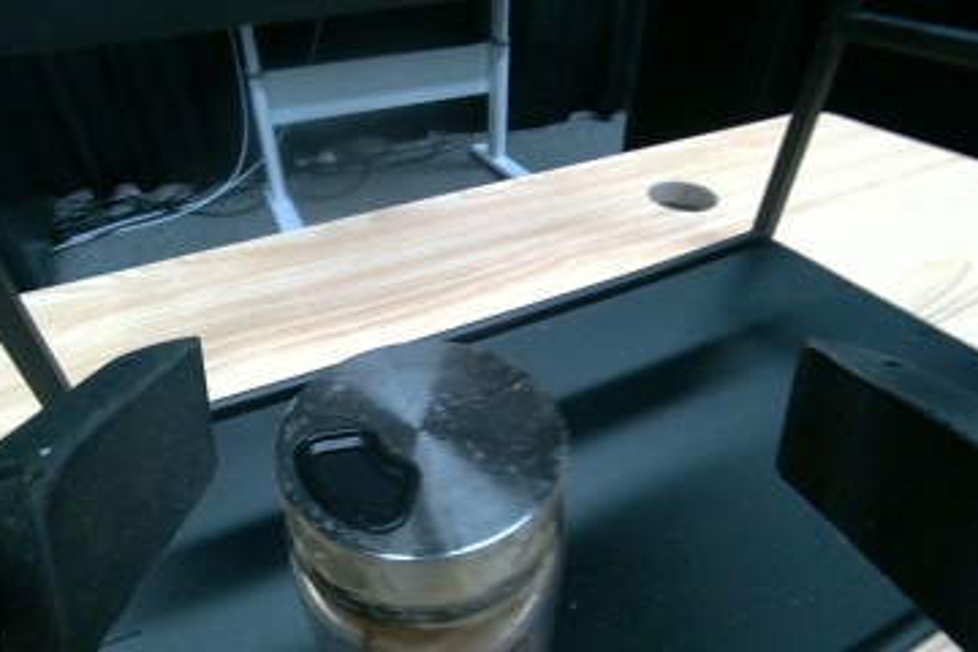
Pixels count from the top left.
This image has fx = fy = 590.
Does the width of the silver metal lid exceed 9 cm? no
